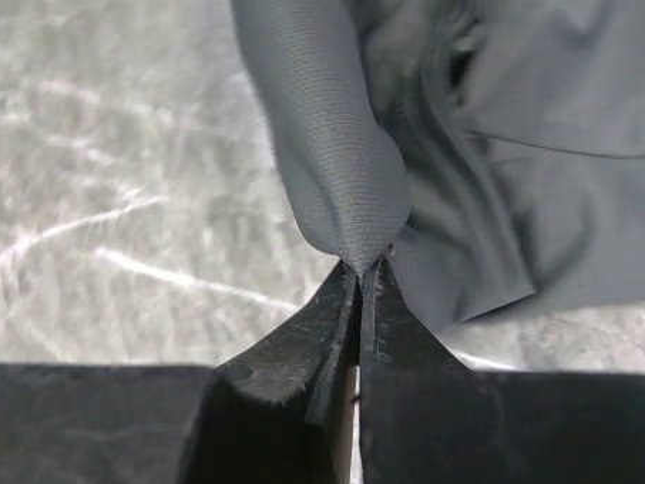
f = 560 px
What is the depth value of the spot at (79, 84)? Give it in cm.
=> Around 31.2 cm
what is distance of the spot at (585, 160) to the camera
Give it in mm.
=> Around 236 mm
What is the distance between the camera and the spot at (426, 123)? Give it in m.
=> Around 0.252 m
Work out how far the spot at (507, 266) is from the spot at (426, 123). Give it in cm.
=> Around 7.5 cm
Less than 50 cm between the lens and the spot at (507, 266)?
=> Yes
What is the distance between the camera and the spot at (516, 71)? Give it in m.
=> Around 0.243 m
